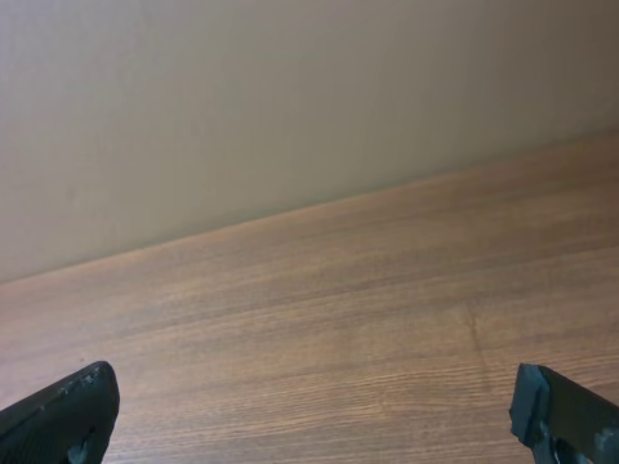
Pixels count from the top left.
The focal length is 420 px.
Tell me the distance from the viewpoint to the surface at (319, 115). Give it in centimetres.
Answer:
Approximately 58.4 cm.
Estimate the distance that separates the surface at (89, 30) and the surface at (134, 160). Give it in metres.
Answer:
That's roughly 0.180 m.
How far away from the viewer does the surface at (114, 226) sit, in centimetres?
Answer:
About 69.5 cm.
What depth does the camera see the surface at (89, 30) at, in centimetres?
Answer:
54.8 cm or so.
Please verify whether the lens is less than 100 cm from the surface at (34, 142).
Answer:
Yes
